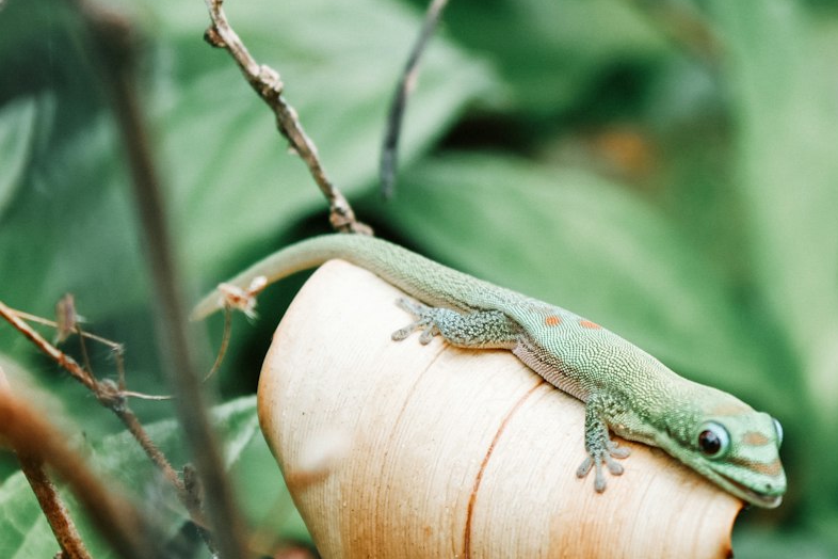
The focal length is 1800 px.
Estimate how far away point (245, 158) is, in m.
0.404
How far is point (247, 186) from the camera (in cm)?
39.9
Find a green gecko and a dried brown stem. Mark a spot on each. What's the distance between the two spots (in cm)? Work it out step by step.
Green gecko: at (561, 362), depth ≈ 28.0 cm
Dried brown stem: at (256, 75), depth ≈ 26.5 cm
Difference in the image plane ≈ 6.1 cm
Depth difference = 28.0 − 26.5 = 1.5 cm
Total distance = √(difference in the image plane² + depth difference²) = √(6.1² + 1.5²) = 6.3 cm
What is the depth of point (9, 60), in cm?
27.4
